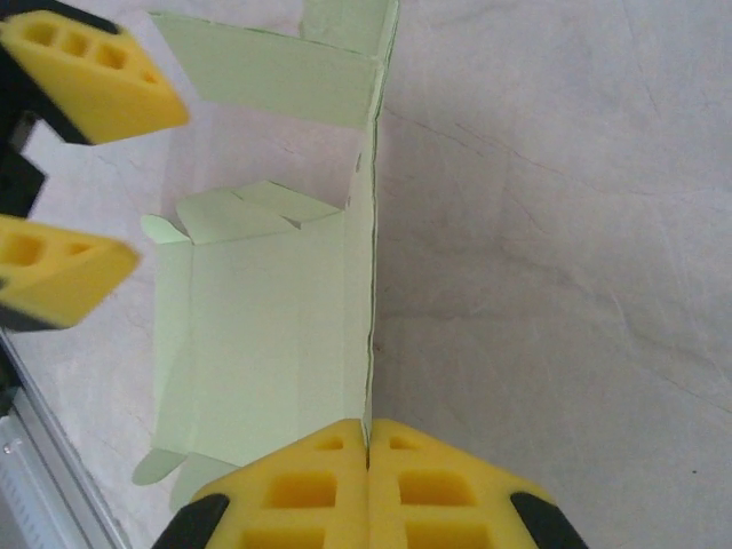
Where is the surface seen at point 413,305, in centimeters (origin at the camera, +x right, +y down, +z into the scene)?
(2.7, 1.5, 22.8)

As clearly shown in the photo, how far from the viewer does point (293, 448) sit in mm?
78

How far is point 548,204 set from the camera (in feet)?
0.64

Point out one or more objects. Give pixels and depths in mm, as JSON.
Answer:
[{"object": "sheet", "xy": [263, 333], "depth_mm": 270}]

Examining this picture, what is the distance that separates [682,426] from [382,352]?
132 millimetres

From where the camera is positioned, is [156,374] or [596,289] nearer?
[596,289]

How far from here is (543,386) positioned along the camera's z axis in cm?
19.8

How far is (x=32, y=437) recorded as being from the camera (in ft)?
1.41

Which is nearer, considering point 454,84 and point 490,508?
point 490,508

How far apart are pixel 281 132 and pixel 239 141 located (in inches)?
1.37

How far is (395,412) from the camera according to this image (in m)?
0.23

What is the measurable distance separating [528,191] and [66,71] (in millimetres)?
191

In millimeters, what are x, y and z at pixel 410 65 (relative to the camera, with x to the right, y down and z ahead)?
(25, -106, 225)

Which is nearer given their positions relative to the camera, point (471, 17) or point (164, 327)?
point (471, 17)

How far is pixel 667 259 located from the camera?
174 millimetres

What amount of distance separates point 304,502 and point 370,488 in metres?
0.01

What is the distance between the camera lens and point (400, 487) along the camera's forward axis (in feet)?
0.23

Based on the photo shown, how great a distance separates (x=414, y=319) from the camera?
0.23 metres
